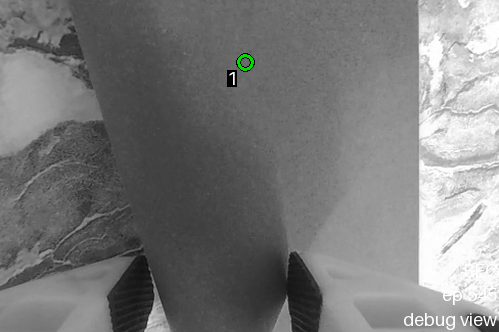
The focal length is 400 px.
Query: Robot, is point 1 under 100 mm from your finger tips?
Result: yes
